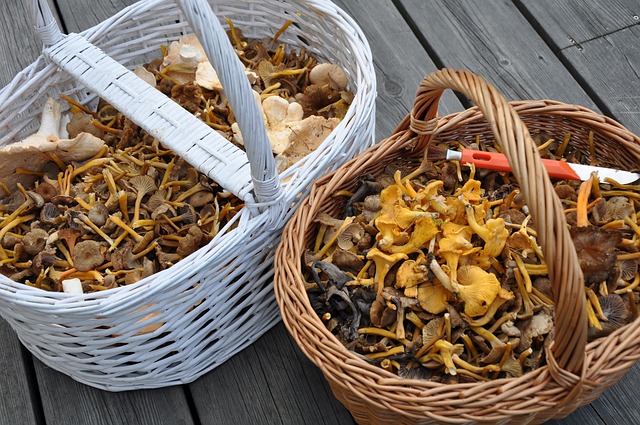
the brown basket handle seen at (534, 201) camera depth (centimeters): 83.6
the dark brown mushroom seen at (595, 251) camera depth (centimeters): 95.4
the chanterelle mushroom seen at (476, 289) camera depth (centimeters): 95.2
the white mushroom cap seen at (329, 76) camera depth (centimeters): 122.5
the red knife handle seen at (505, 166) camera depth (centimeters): 107.2
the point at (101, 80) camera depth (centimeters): 116.3
